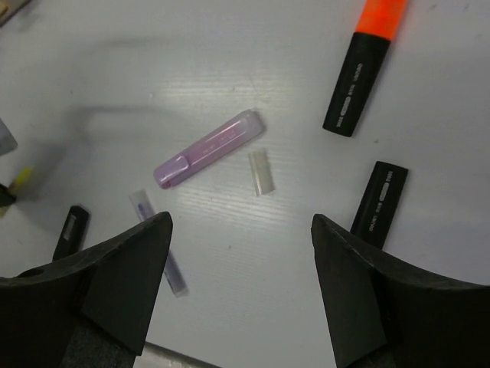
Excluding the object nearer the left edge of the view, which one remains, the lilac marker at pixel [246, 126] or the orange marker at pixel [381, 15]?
the orange marker
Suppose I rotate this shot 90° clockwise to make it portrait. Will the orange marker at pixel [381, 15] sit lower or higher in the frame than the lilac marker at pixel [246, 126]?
lower
